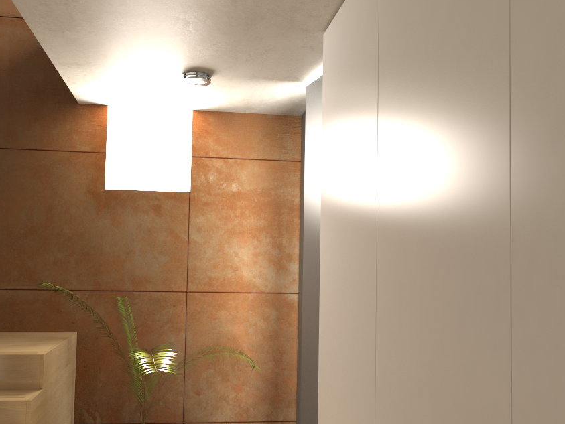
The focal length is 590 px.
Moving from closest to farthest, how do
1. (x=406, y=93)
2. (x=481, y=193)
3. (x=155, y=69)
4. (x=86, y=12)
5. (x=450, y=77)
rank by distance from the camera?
(x=481, y=193) → (x=450, y=77) → (x=406, y=93) → (x=86, y=12) → (x=155, y=69)

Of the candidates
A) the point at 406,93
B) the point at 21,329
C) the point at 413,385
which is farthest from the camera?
the point at 21,329

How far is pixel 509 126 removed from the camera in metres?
1.20

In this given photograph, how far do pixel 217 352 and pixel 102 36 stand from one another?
2302 millimetres

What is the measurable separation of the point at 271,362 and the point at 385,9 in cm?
291

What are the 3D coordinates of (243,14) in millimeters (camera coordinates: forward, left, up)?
(2647, 173, 874)

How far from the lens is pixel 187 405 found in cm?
413

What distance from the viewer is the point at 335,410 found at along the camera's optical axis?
2.39 meters

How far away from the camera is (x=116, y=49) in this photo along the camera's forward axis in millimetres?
3091

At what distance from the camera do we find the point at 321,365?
2.65 metres

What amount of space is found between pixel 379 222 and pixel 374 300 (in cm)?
26

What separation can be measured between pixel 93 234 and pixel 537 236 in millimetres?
3519

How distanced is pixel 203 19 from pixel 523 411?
2.17 metres

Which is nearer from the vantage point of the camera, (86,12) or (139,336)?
(86,12)

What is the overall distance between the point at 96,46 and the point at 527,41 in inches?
96.0

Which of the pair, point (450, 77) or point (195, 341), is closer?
point (450, 77)

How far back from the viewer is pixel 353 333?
7.15 feet

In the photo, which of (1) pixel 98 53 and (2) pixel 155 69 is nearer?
(1) pixel 98 53

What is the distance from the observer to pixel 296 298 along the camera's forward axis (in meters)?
4.32

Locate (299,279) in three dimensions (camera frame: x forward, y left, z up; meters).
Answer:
(4.28, -0.12, -0.49)

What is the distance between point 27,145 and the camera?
4.09 m

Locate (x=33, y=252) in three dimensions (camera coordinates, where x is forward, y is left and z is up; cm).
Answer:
(404, 172, -28)

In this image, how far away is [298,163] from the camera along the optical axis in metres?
4.41
